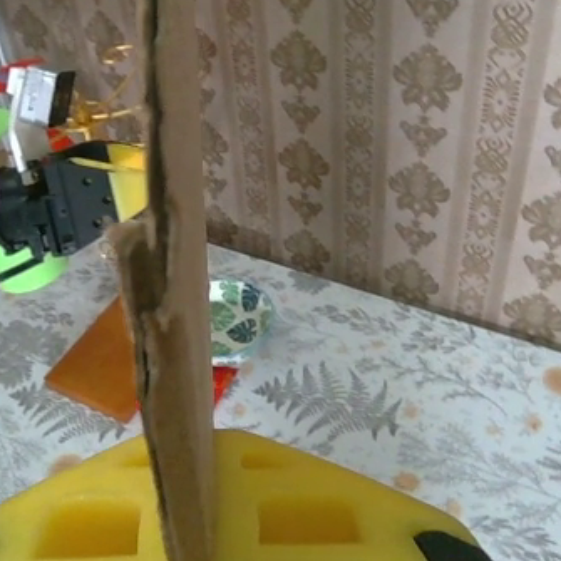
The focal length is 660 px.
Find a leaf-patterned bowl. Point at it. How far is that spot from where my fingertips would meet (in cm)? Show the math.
Where the fingertips would meet: pixel (202, 458), depth: about 9.3 cm
Leaf-patterned bowl: pixel (243, 310), depth: about 79.7 cm
Ahead = object depth - fingertip depth = 79.7 - 9.3 = 70.4 cm
Right of the fingertips: about 5.9 cm
Down from the fingertips: about 8.8 cm
Distance = sqrt(ahead^2 + right^2 + down^2) = sqrt(70.4^2 + 5.9^2 + 8.8^2) = 71.2 cm
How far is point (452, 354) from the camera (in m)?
0.73
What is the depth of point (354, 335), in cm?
77.4
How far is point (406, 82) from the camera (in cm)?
66.3
